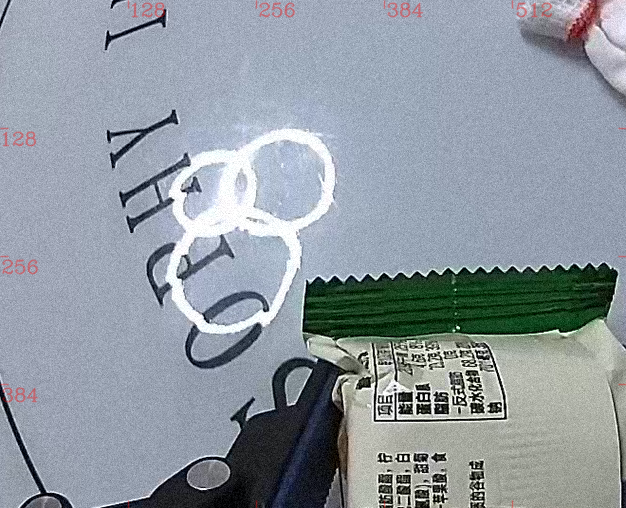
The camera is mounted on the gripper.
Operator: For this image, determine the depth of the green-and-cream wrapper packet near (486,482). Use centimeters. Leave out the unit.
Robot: 7.7
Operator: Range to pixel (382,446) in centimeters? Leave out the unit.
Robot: 8.2
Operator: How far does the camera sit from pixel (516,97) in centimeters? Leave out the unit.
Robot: 14.3
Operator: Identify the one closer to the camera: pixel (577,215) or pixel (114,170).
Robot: pixel (577,215)
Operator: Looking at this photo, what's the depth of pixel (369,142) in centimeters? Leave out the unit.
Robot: 14.8
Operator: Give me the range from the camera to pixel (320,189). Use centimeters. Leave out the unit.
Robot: 14.6
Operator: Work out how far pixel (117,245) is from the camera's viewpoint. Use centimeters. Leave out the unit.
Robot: 15.5
